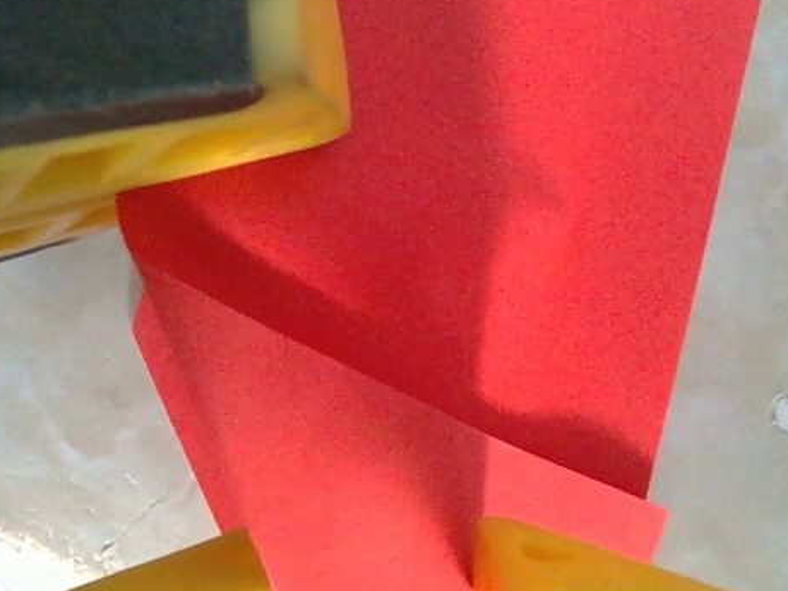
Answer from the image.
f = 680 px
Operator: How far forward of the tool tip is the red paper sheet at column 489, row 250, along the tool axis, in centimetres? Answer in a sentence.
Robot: Only counting the approach direction, the red paper sheet at column 489, row 250 is forward of the fingertip plane by 4 cm.
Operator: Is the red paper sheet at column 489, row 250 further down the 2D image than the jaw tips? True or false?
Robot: False.
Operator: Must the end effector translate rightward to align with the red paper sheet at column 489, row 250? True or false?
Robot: True
